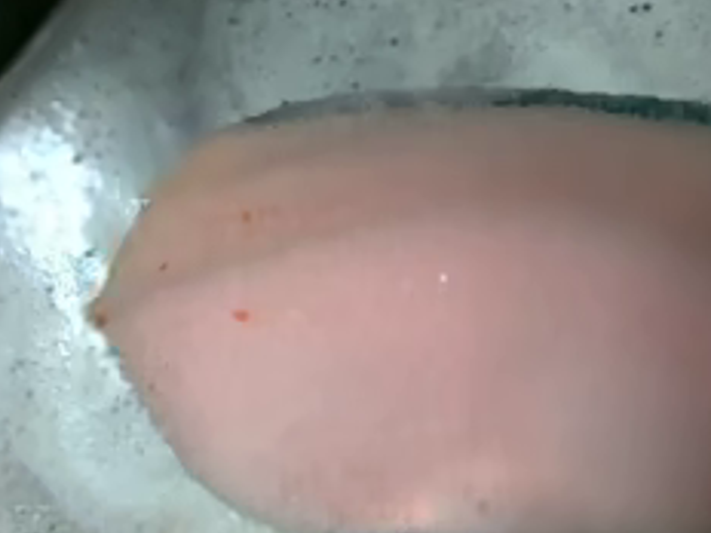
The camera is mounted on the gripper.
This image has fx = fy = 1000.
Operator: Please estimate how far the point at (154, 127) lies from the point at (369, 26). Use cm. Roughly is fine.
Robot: Straight-line distance, the point at (154, 127) to the point at (369, 26): 4 centimeters.
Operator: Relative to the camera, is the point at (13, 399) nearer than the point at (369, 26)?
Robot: No
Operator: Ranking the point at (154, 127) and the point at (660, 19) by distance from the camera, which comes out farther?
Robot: Seen from the camera, of the point at (154, 127) and the point at (660, 19) the further one is the point at (154, 127).
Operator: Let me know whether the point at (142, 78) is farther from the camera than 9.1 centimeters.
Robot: Yes
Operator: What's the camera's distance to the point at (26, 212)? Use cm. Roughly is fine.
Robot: The picture puts the point at (26, 212) at a depth of 17 centimeters.
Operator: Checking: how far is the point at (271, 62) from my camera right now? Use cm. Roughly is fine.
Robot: The distance between the lens and the point at (271, 62) is 15 centimeters.
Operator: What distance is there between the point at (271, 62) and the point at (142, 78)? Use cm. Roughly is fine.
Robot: The direct distance between the point at (271, 62) and the point at (142, 78) works out to 2 centimeters.
